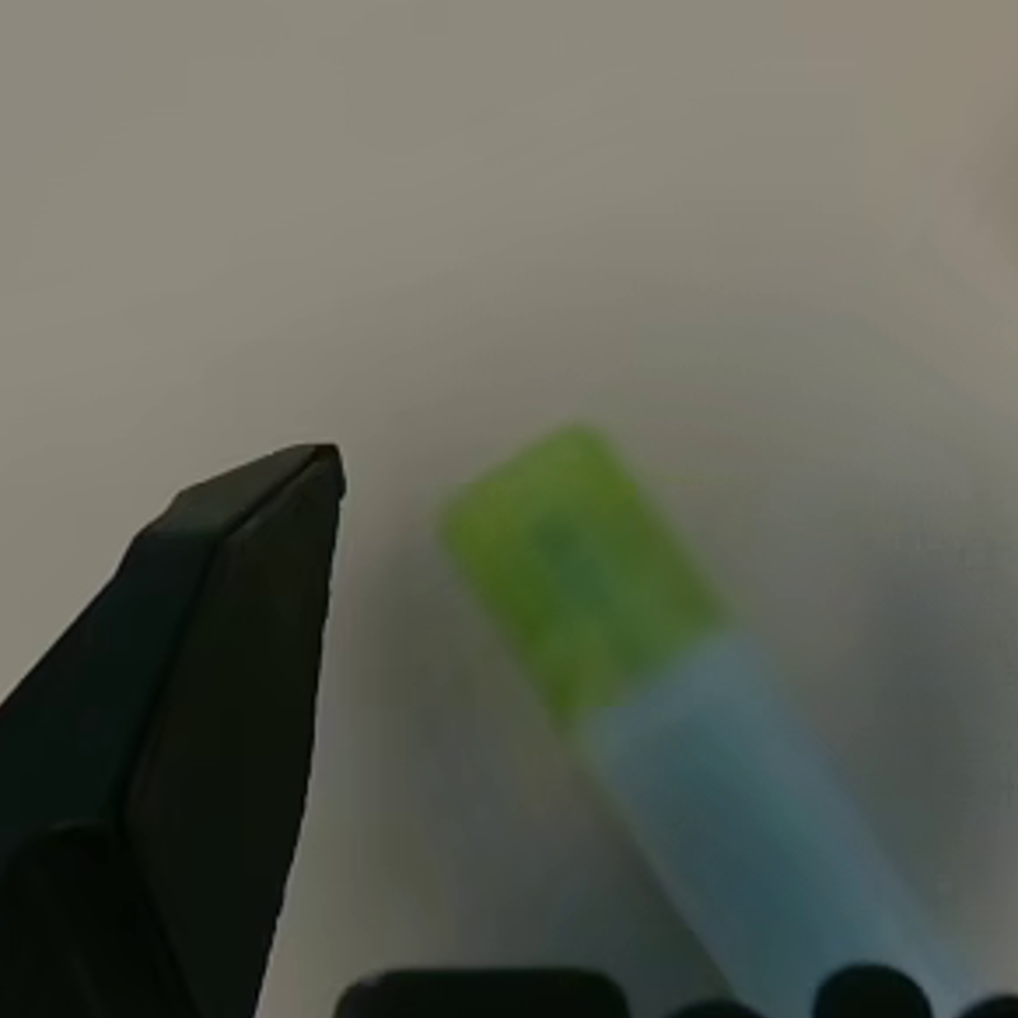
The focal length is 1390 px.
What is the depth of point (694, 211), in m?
0.21
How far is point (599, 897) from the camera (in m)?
0.18
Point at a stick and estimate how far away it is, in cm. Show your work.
Pixel: (725, 795)
Endpoints: (610, 809), (782, 700)
Apparent span = sqrt((782 - 610)^2 + (809 - 700)^2) = 204 px
Actual span ≈ 2.6 cm
Depth = focal length * actual span / apparent span = 1390 * 2.6 / 204 = 17.7 cm
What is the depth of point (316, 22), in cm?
22.9
